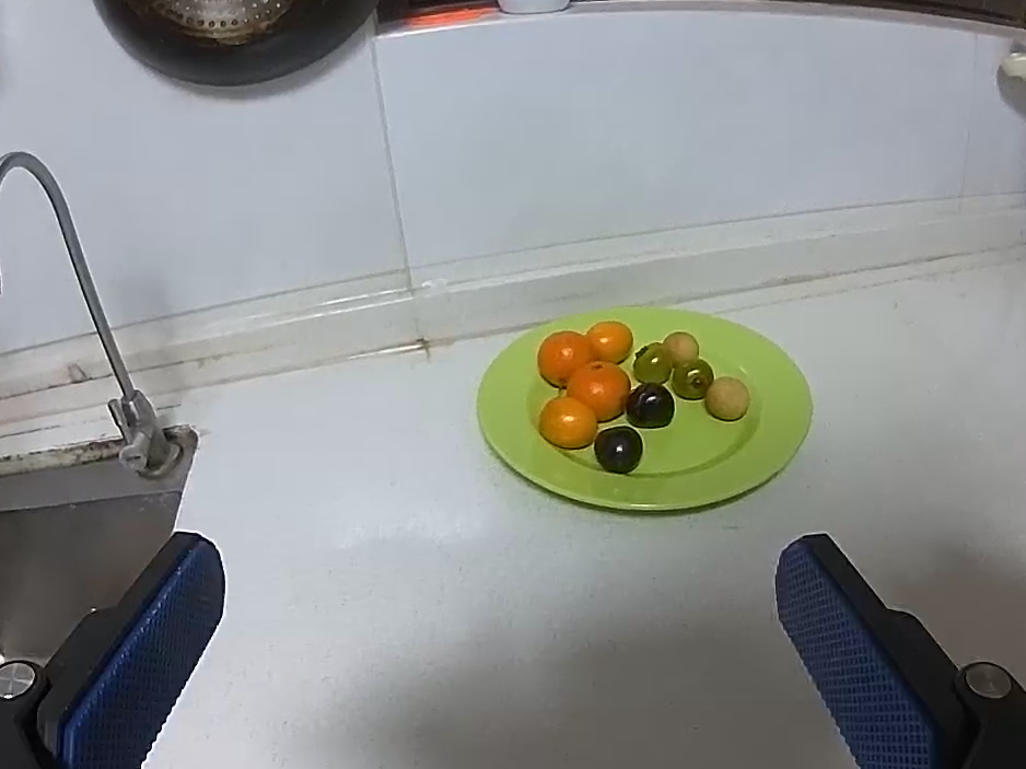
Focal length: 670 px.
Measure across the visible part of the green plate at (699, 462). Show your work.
Real size ≈ 21.8 cm
Edges: (478, 409), (812, 409)
Size in pixels = 812 − 478 = 334 px
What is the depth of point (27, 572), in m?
0.40
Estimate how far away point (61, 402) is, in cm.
50.6
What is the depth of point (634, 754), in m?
0.24
